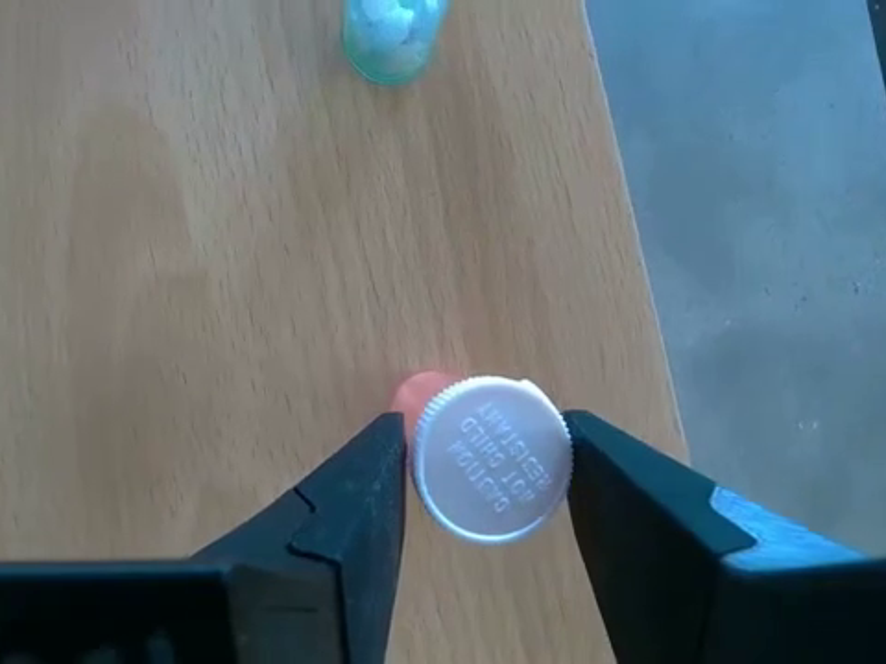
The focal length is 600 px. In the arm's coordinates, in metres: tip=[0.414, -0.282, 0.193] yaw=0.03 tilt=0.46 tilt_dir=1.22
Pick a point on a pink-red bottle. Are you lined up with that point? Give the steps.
Pink-red bottle: at (484, 452)
Going straight down, the gripper lands at: (495, 435)
Error right in the picture ≈ -0.006 m
Error up in the picture ≈ -0.001 m
Picture right, in the arm's axes = (cos(yaw), sin(yaw)) = (cos(0.03), sin(0.03)) = (1.000, 0.030)
Picture up, in the arm's axes = (-sin(yaw), cos(yaw)) = (-0.030, 1.000)
Move = error right × picture right + error up × picture up = -0.006 × (1.000, 0.030) + (-0.001) × (-0.030, 1.000) = (-0.006, -0.001) m
New position = tip + move = (0.414, -0.282) + (-0.006, -0.001) = (0.408, -0.283) m
Length of the move = √((-0.006)² + (-0.001)²) = 0.006 m
Lined up (within 0.02 m)? 0.006 < 0.02, so yes
